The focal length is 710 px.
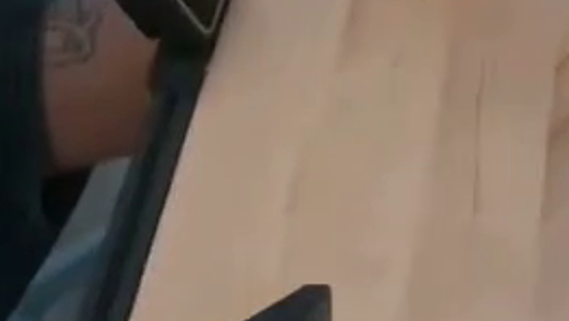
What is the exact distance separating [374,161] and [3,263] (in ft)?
1.60

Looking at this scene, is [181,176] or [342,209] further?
[181,176]

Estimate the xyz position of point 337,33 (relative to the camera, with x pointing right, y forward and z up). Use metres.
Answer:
(0.024, 0.309, 0.055)

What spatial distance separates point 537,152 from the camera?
260 mm

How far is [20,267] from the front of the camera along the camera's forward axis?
0.67 m

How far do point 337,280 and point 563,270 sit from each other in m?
0.08

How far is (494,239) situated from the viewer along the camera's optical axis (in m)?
0.25

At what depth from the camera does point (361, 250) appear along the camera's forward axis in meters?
0.26

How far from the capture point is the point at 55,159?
2.133 ft

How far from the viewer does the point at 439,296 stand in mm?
247

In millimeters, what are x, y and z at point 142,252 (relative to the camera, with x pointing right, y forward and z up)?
(-53, 290, -36)

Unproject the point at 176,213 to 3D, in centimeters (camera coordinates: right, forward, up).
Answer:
(-4.0, 29.3, -2.1)

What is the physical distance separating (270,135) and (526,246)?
4.46 inches

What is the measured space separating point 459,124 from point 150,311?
13.8cm

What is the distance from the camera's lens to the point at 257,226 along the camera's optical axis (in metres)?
0.28

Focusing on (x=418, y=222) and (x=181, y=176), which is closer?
(x=418, y=222)

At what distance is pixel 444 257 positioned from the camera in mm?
253

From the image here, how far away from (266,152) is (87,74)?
0.36 metres

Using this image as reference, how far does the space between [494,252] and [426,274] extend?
0.03 metres

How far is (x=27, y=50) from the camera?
61.9cm
